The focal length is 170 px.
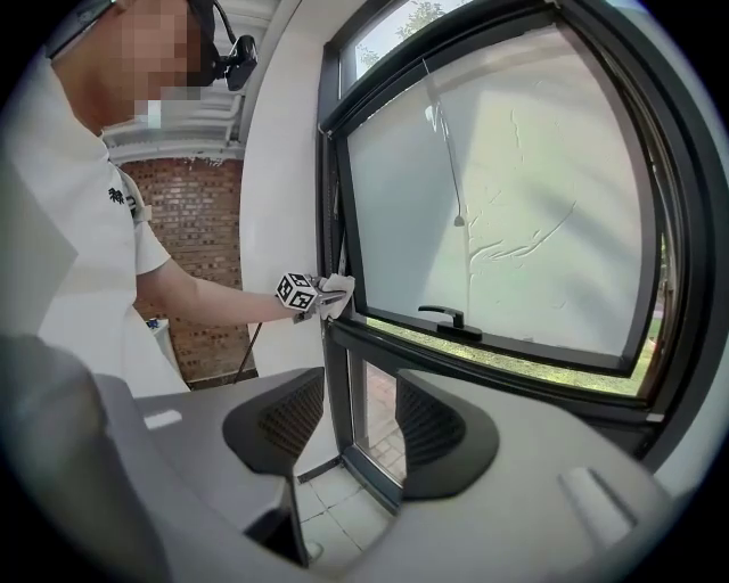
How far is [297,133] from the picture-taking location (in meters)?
0.540

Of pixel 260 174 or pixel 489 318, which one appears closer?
pixel 489 318

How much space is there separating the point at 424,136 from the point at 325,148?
1.250 ft

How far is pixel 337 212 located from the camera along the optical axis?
1.989 feet

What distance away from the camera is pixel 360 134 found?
20.73 inches

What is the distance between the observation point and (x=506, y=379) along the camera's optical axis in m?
0.218

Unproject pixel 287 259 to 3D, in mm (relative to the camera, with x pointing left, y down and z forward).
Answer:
(262, -97, 579)

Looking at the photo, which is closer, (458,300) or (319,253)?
(458,300)

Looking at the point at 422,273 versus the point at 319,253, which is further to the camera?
the point at 319,253

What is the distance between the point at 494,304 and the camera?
1.107 ft

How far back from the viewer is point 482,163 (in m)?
0.286

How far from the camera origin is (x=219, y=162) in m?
1.225

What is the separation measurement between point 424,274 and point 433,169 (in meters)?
0.288

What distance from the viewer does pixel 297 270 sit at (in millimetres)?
604

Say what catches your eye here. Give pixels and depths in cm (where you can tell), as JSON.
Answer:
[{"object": "black window handle", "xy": [459, 319]}, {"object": "cloth", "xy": [343, 284], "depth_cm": 52.1}]

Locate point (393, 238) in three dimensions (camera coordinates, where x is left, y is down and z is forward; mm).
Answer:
(-102, -152, 532)

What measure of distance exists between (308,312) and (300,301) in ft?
0.261

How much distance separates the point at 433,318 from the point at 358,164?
1.978 ft
